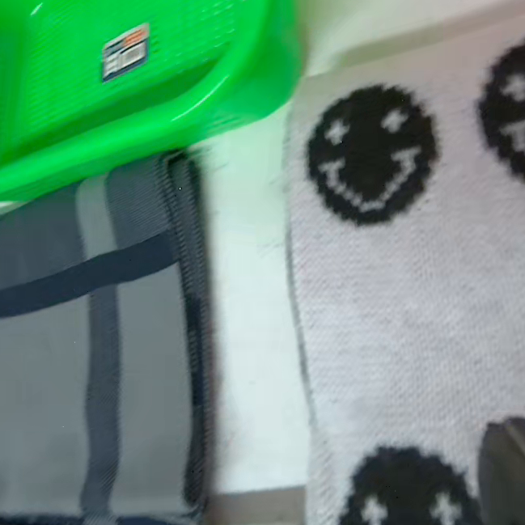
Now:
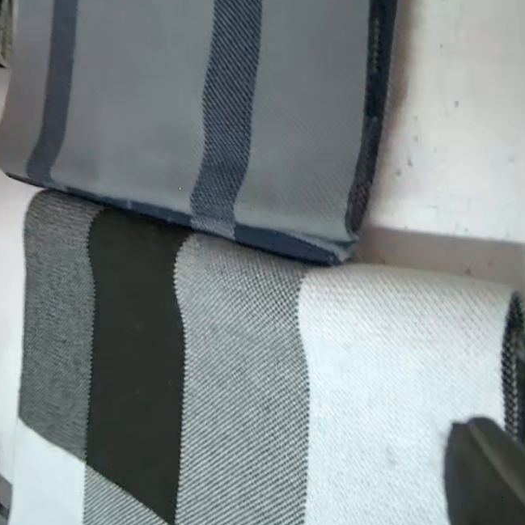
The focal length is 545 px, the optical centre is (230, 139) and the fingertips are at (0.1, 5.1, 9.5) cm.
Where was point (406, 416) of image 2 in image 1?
out of view
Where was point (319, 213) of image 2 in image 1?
[166, 493]
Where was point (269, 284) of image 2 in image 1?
out of view
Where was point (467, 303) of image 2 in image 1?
out of view
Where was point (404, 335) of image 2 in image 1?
out of view
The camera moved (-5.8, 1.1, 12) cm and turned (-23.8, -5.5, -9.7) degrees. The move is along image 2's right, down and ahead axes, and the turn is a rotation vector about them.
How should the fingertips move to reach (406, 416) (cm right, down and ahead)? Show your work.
Same point in image 1: out of view, so can't triangulate
Estimated depth ≈ 20.4 cm
Right of the camera ≈ 6.6 cm
Down from the camera ≈ 9.7 cm
Offset = (right, down, depth) - fingertips = (6.6, 9.7, 20.4) - (0.1, 5.1, 9.5) = (6.5, 4.6, 10.9) cm
Between the fingers? no
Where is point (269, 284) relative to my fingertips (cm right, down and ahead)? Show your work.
Same point in image 1: out of view, so can't triangulate
Estimated depth ≈ 23.8 cm
Right of the camera ≈ 1.7 cm
Down from the camera ≈ 5.9 cm
Offset = (right, down, depth) - fingertips = (1.7, 5.9, 23.8) - (0.1, 5.1, 9.5) = (1.6, 0.8, 14.3) cm
Between the fingers? no
